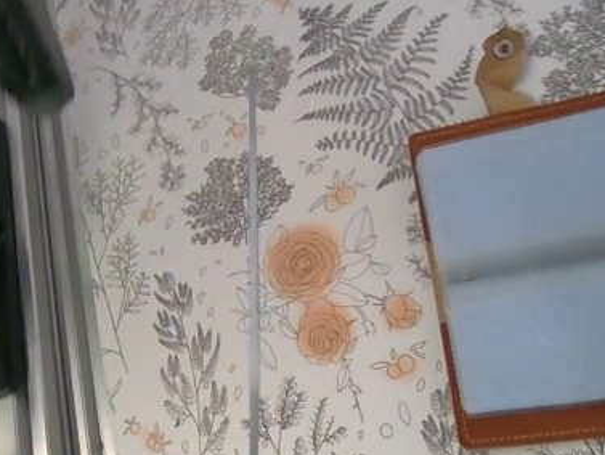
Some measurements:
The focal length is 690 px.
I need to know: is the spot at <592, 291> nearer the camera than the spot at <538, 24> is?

Yes.

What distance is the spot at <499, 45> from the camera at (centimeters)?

37.6 cm.

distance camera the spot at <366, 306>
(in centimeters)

33.9 cm.

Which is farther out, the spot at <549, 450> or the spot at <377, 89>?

The spot at <377, 89>.

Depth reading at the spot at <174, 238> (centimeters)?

38.7 cm.

